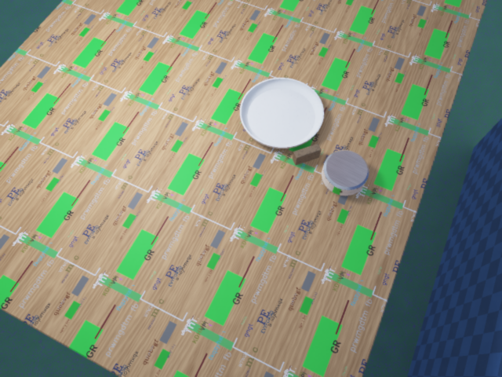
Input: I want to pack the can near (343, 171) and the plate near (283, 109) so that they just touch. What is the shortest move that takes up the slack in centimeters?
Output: 5
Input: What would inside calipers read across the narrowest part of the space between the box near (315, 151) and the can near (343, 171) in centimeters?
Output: 2
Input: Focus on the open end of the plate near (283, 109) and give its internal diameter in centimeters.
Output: 17
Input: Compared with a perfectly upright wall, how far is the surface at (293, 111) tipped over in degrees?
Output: 90
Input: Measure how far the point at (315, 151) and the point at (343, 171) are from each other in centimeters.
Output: 7
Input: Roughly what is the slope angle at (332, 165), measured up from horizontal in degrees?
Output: 0
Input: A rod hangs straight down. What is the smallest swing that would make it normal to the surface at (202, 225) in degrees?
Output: 0
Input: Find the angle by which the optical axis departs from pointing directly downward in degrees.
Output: 25
